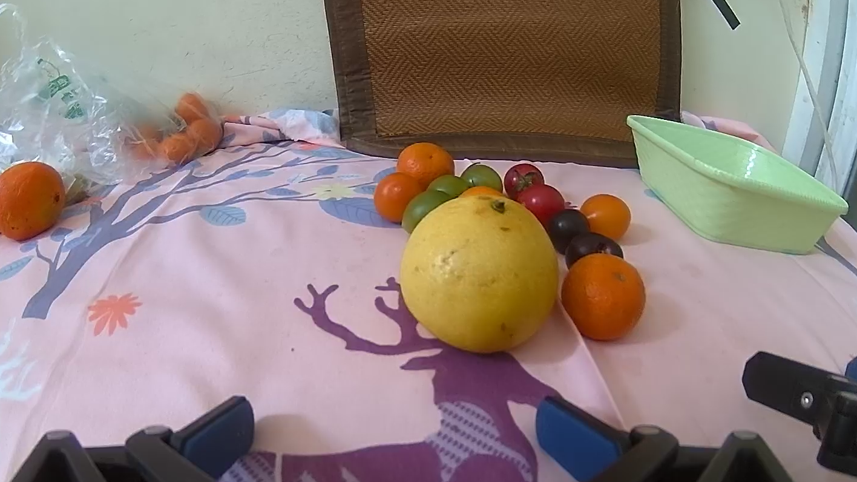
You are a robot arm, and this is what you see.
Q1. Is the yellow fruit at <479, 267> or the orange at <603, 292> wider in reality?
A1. yellow fruit

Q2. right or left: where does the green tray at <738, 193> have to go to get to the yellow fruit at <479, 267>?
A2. left

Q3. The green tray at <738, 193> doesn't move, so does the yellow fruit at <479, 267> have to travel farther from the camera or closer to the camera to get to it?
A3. farther

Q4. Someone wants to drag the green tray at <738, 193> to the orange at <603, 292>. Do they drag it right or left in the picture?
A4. left

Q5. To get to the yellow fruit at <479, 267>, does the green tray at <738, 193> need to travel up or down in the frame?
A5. down

